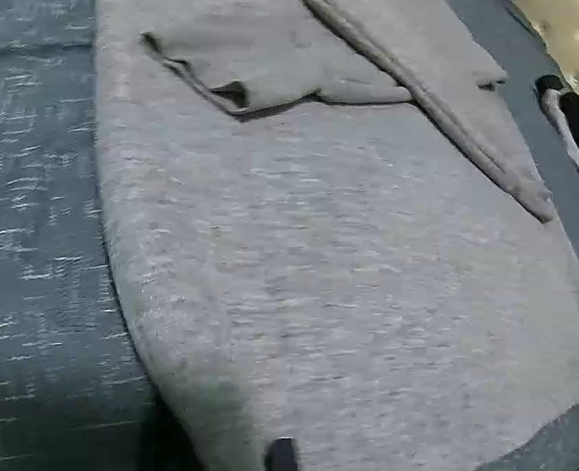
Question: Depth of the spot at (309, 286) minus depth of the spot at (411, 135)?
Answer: Roughly -11.0 centimetres.

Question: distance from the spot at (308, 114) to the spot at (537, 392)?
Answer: Straight line: 23.4 centimetres.

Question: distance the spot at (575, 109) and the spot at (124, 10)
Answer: Estimated: 72.1 centimetres.

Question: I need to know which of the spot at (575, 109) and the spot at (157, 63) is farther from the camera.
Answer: That's the spot at (575, 109).

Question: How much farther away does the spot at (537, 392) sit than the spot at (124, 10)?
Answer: About 6.3 centimetres further away.

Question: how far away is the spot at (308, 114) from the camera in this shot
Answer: Looks like 21.6 centimetres.

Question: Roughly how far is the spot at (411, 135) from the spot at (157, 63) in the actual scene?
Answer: My estimate is 17.1 centimetres.

